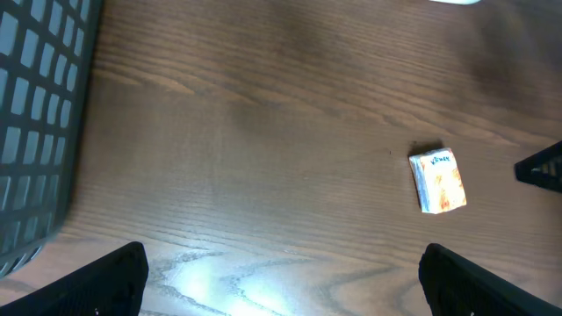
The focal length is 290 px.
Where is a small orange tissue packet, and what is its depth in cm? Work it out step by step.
Location: (434, 163)
Edges: (430, 151), (445, 211)
Span in the image = √((445 - 430)² + (211 - 151)²) = 62 px
True span ≈ 7.5 cm
Depth = focal length × true span / span in the image = 290 × 7.5 / 62 = 35.1 cm
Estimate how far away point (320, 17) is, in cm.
37.0
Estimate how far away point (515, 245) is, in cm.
39.1
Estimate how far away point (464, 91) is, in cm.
39.3
